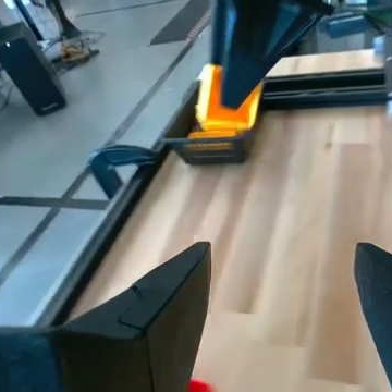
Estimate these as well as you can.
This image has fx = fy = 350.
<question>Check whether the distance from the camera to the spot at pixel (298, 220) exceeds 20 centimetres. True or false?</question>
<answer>true</answer>
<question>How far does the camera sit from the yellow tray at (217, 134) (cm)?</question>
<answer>That's 46.8 centimetres.</answer>
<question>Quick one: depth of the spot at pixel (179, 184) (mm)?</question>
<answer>I'd say 473 millimetres.</answer>
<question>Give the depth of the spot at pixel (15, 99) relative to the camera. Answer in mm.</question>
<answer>Maybe 3706 millimetres.</answer>
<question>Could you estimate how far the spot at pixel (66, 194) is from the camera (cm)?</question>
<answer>The spot at pixel (66, 194) sits about 227.1 centimetres away.</answer>
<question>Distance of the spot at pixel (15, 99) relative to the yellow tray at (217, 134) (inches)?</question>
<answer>They're about 148.1 inches apart.</answer>
